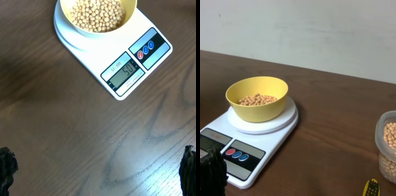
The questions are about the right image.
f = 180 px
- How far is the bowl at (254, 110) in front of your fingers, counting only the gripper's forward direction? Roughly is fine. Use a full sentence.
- Along the gripper's pointing direction, the bowl at (254, 110) lies ahead of the fingertips by 193mm.
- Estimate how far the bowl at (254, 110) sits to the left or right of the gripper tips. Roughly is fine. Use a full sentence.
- The side offset from the fingertips to the bowl at (254, 110) works out to 89mm left.
